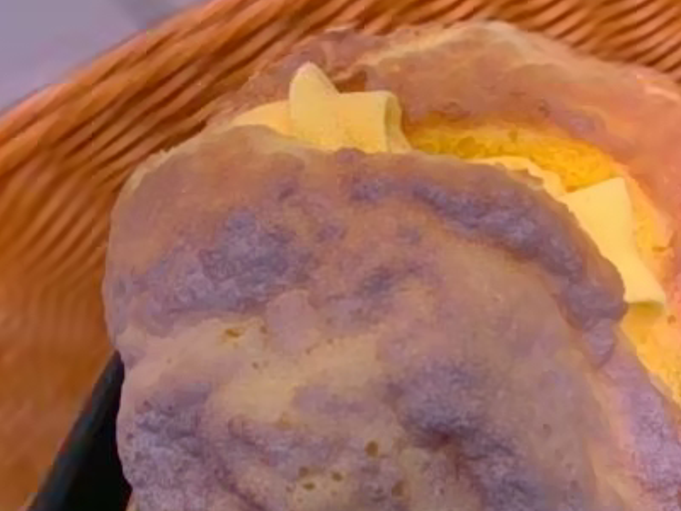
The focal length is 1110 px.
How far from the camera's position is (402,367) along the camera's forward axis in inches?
3.42

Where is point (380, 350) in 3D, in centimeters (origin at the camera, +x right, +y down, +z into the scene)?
(0.3, 0.8, 8.9)

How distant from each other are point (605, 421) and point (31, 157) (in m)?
0.24

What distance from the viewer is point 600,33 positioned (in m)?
0.32

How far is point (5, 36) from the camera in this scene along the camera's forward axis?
27.9cm

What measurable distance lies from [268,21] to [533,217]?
20.6 centimetres

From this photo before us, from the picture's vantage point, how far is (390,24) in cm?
29.7

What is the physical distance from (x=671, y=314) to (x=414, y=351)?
2.8cm

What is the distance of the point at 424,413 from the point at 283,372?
0.042 feet

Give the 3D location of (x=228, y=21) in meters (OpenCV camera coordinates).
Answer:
(-0.028, -0.058, 0.287)

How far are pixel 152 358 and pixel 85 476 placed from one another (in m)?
0.02

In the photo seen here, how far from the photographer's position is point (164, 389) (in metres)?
0.09

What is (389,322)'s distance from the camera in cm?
9.0

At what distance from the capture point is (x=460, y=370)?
0.09m

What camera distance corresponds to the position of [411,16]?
29.7 cm

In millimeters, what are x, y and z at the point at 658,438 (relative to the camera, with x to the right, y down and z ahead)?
(27, 15, 92)

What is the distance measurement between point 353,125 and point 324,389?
0.085 ft

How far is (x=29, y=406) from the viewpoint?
0.29 meters
